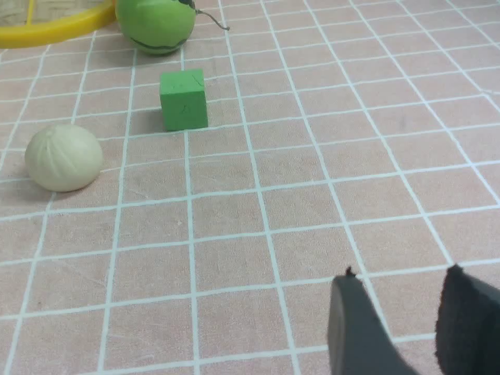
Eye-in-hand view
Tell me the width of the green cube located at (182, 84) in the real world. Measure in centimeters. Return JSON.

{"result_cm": 4}

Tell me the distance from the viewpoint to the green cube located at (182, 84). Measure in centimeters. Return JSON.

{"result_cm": 38}

